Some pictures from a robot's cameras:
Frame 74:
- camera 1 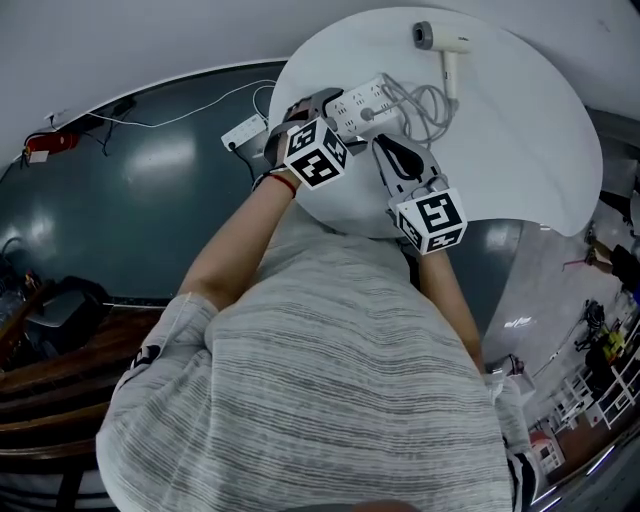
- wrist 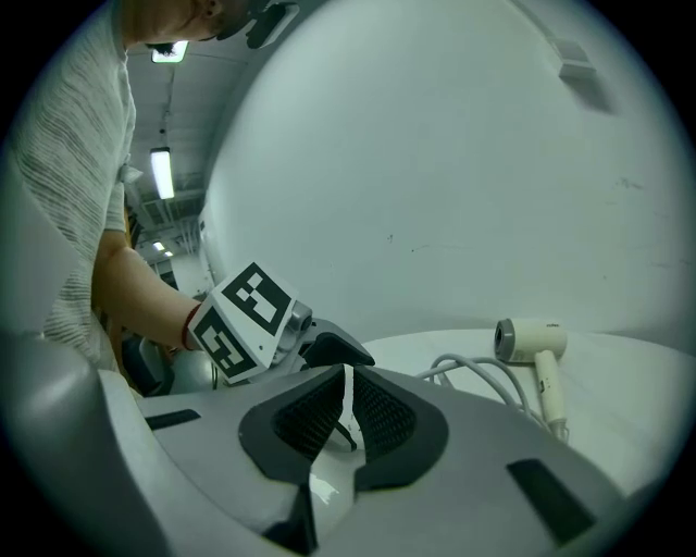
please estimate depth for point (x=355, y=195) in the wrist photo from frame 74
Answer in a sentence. It's about 436 mm away.
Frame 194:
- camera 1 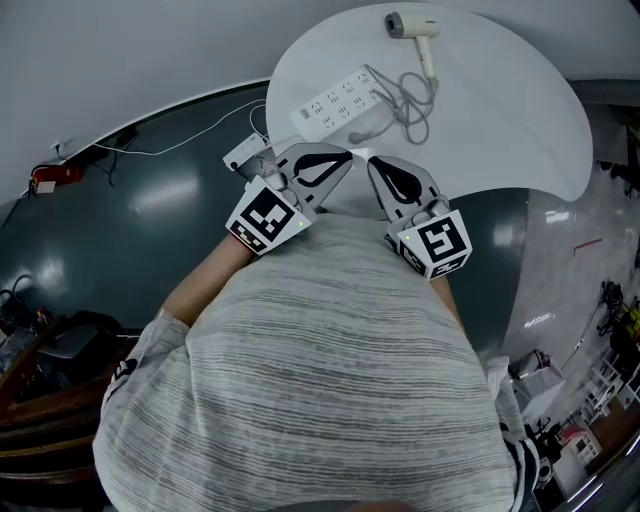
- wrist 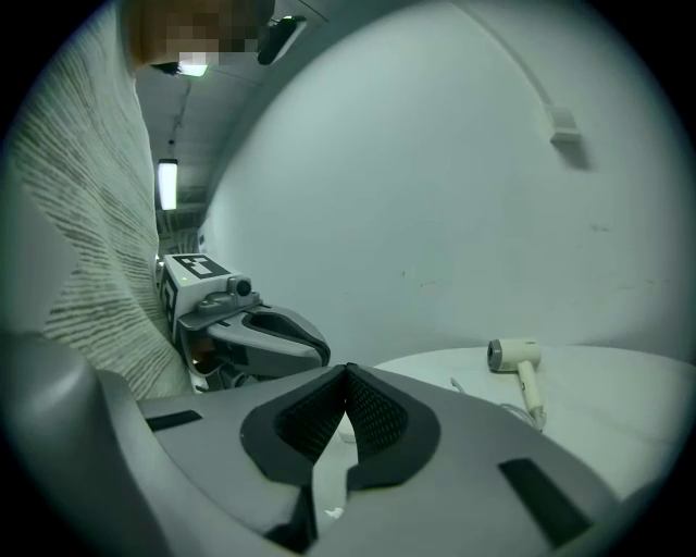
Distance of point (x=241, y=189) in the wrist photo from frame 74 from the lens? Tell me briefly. Looks like 883 mm.
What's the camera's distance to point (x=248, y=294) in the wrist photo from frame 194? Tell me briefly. 173 mm or so.
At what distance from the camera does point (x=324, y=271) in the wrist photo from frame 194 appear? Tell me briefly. About 683 mm.
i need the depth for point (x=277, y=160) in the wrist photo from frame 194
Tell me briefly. Roughly 729 mm.
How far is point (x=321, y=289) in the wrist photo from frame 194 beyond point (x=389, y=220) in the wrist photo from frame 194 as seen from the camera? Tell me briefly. Looks like 233 mm.
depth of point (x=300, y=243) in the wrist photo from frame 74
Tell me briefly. 647 mm.
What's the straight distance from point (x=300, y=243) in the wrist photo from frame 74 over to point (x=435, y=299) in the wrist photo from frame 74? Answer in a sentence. The distance is about 530 mm.
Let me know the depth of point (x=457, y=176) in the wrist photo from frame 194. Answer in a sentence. The camera is 345 mm from point (x=457, y=176) in the wrist photo from frame 194.
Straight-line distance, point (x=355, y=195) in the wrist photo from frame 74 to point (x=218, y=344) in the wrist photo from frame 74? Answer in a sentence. My estimate is 456 mm.
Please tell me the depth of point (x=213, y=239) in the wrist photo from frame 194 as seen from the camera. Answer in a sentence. I'd estimate 1663 mm.
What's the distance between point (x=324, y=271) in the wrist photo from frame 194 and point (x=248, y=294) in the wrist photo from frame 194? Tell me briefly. Looks like 513 mm.
